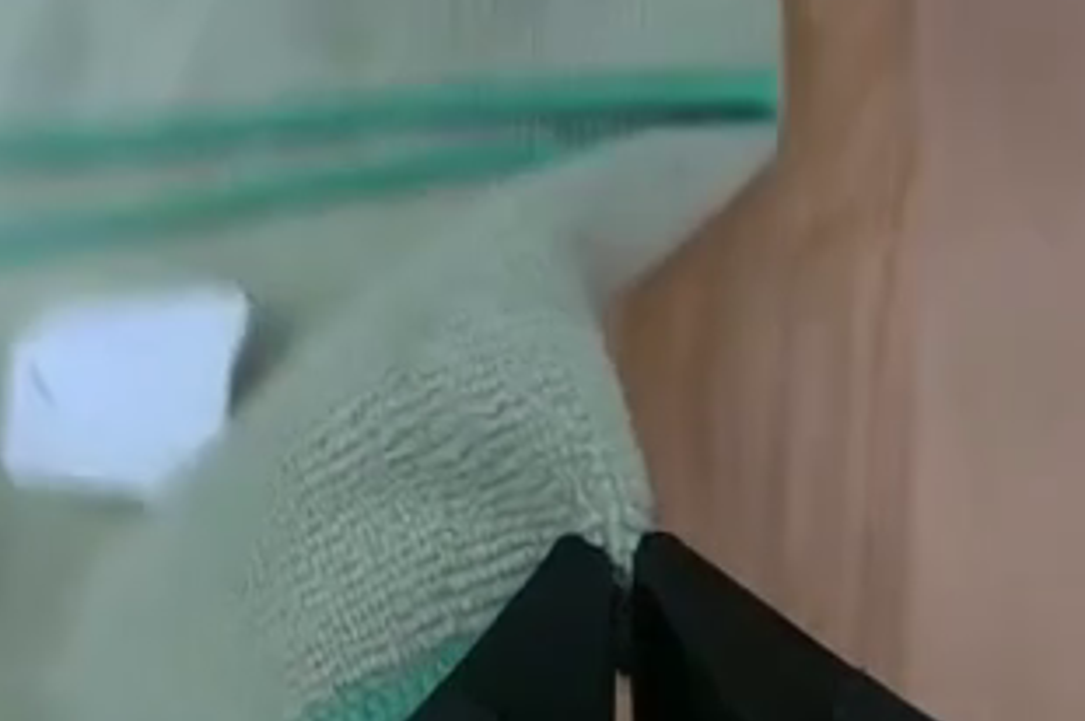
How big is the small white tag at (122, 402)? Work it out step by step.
Physical size ≈ 3.5 cm
Edges: (115, 490), (132, 298)
Size in the image = √((132 − 115)² + (490 − 298)²) = 193 px
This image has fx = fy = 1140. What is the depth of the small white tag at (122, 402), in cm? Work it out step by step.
Distance from the camera = focal length × physical size ÷ size in the image = 1140 × 3.5 ÷ 193 = 20.7 cm
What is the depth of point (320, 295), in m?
0.20
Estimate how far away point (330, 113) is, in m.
0.21
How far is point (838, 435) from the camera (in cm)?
17.3
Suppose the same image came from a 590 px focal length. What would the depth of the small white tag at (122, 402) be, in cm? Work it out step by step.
Distance from the camera = focal length × physical size ÷ size in the image = 590 × 3.5 ÷ 193 = 10.7 cm
